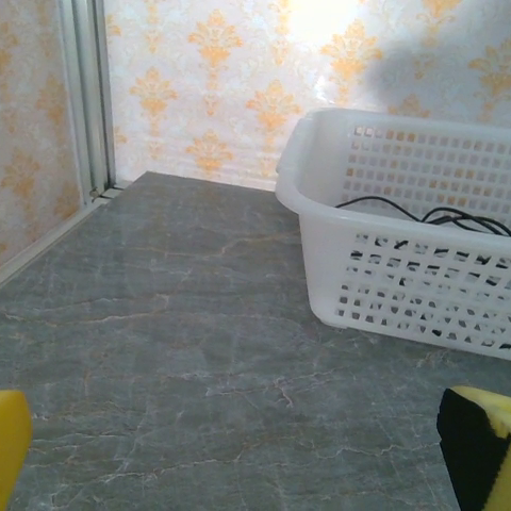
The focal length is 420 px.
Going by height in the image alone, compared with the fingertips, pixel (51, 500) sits lower.
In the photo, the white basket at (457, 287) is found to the right of the gripper.
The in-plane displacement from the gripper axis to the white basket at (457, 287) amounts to 14 cm to the right and 5 cm down.
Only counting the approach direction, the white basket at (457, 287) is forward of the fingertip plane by 15 cm.
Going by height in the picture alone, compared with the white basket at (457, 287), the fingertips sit lower.
